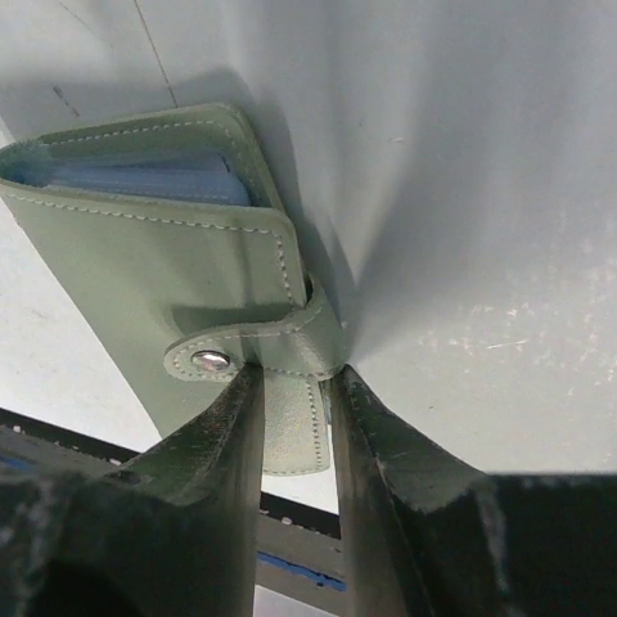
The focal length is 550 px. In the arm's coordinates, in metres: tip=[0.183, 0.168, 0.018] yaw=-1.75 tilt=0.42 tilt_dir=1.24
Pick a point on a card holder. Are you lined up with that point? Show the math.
Card holder: pixel (142, 198)
Where the gripper would land: (298, 374)
Gap right in the image ≈ -0.030 m
Gap up in the image ≈ 0.054 m
Image right, in the arm's axes = (cos(yaw), sin(yaw)) = (cos(-1.75), sin(-1.75)) = (-0.178, -0.984)
Image up, in the arm's axes = (-sin(yaw), cos(yaw)) = (0.984, -0.178)
Move = gap right × image right + gap up × image up = -0.030 × (-0.178, -0.984) + 0.054 × (0.984, -0.178) = (0.058, 0.020) m
Target = tip + move = (0.183, 0.168) + (0.058, 0.020) = (0.241, 0.188) m
Length of the move = √(0.058² + 0.020²) = 0.061 m
Lined up (within 0.02 m)? 0.061 ≥ 0.02, so no
